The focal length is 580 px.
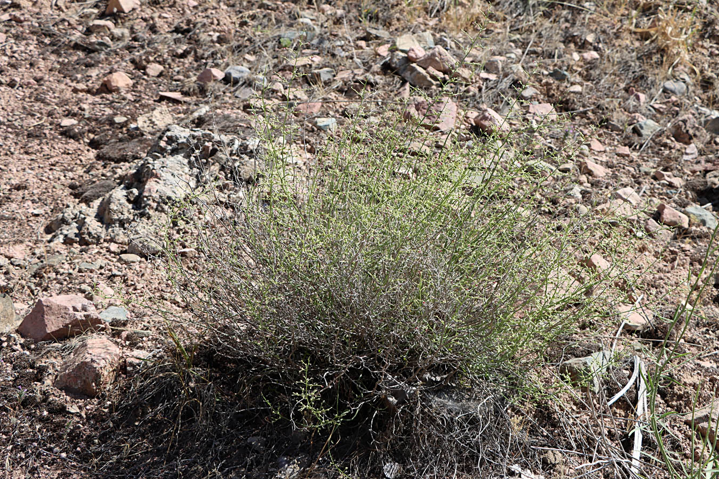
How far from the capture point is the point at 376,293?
2124mm

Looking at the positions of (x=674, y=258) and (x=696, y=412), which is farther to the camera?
(x=674, y=258)

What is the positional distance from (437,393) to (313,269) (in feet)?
2.28

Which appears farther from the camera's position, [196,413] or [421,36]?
[421,36]

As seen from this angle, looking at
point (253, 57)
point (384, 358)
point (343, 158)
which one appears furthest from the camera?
point (253, 57)

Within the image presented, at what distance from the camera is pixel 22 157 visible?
3495 millimetres

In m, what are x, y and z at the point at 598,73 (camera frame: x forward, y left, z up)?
(4.38, -1.82, 1.26)

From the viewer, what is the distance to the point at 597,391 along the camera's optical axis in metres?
2.50

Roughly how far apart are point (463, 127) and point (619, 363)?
6.00 feet

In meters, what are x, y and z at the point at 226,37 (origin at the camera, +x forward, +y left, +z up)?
(4.41, 1.02, 1.55)

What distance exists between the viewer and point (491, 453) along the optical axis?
2.23 metres

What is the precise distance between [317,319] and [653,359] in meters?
1.54

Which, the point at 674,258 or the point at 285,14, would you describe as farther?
the point at 285,14

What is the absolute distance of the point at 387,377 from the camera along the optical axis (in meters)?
2.15

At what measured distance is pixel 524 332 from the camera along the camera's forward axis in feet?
6.75

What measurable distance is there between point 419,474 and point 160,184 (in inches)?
78.6

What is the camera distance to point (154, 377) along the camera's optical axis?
235cm

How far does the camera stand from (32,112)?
383 centimetres

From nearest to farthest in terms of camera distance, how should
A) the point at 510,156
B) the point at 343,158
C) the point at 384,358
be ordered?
1. the point at 384,358
2. the point at 343,158
3. the point at 510,156

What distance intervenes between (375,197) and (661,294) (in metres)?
1.71

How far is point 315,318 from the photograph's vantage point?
2.20m

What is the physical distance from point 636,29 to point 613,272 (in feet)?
9.29

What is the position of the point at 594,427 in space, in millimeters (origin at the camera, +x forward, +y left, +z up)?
(2394, -974, -781)
